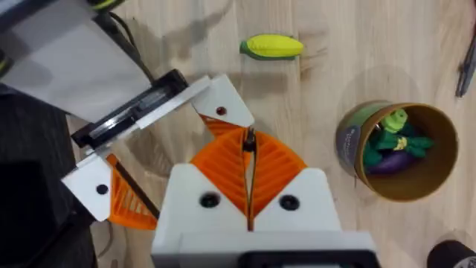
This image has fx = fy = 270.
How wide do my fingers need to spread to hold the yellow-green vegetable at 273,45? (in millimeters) 35
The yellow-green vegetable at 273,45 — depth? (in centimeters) 38.5
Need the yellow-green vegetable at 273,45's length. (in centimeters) 9.2
